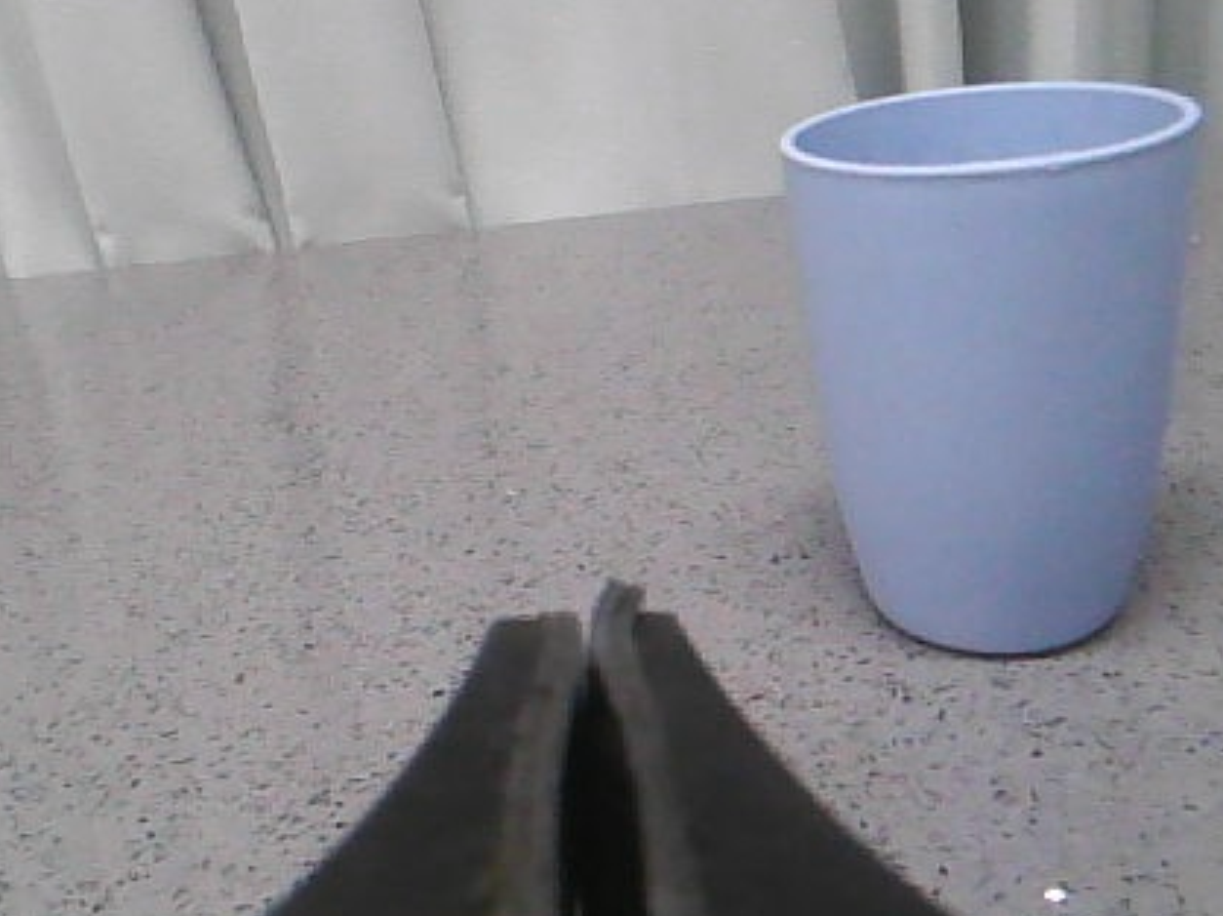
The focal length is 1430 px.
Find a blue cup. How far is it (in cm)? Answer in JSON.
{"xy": [993, 361], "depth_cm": 26.1}
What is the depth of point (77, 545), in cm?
40.4
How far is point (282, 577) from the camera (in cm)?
36.9
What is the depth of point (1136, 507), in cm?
28.6
